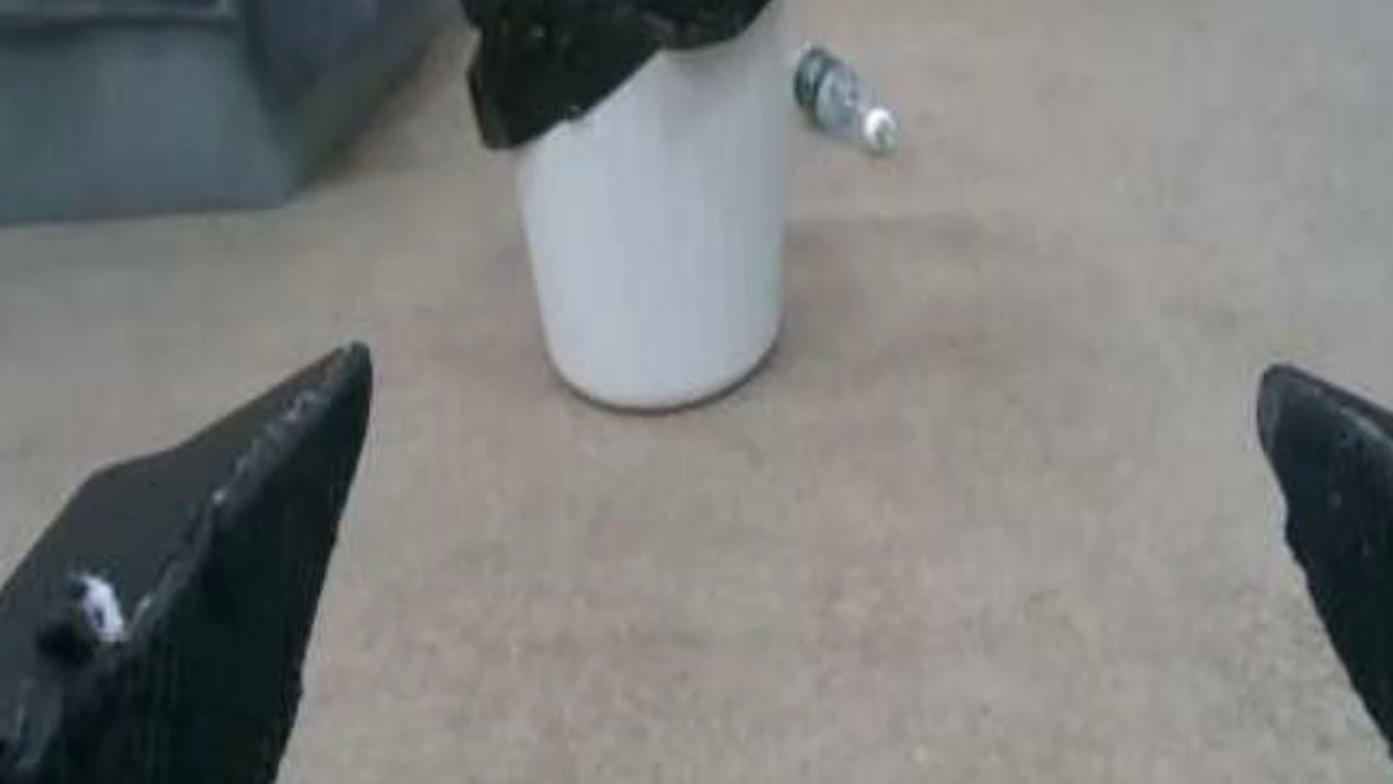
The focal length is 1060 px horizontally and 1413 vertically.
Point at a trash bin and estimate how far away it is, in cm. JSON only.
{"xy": [618, 3], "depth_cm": 69.1}
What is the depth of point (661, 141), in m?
0.744
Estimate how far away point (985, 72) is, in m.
1.306
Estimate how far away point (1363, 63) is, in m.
1.232
